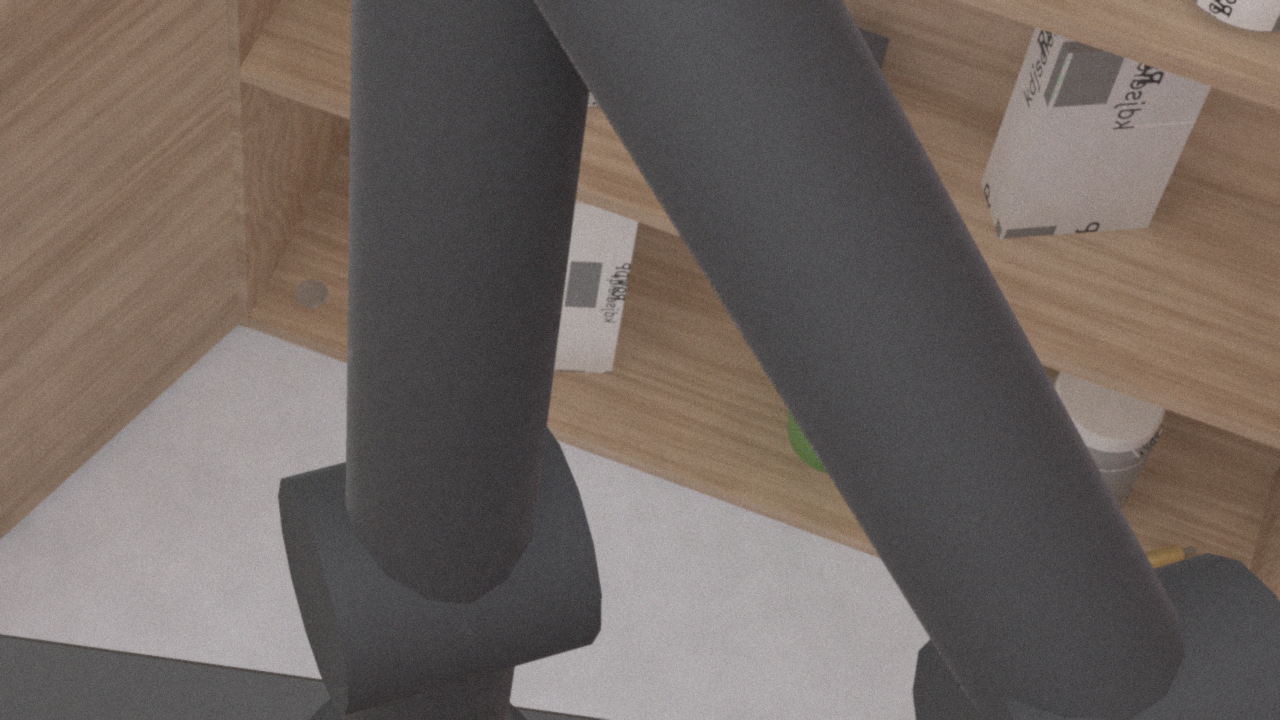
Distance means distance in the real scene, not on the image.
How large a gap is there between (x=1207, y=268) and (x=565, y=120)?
1.11 m

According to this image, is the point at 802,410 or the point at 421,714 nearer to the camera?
the point at 802,410

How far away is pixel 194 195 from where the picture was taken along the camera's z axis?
1557 mm

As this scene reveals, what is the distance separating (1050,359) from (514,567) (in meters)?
0.92

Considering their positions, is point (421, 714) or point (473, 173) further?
point (421, 714)

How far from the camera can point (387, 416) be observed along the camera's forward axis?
0.51 metres

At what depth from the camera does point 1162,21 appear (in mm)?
1247

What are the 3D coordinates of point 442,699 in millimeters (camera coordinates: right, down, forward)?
(-47, 80, 604)

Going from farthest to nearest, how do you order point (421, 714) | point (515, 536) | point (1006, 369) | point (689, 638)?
point (689, 638), point (421, 714), point (515, 536), point (1006, 369)

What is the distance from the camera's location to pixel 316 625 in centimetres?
58.8

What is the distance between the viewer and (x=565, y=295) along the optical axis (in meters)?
1.64

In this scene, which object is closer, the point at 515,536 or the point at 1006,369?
the point at 1006,369

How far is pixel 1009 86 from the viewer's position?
1.53 meters

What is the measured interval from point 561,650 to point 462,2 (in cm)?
22.4

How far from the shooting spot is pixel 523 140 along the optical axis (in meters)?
0.44

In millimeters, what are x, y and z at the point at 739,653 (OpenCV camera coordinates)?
(63, 187, 1623)

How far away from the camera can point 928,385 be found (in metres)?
0.43

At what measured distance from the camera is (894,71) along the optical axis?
1551 millimetres

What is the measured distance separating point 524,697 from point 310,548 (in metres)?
1.03

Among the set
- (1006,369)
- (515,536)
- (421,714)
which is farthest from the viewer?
(421,714)

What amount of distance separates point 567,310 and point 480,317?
46.35 inches

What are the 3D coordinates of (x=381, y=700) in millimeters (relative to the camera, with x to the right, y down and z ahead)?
(-59, 77, 579)

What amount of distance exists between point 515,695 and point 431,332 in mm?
1129
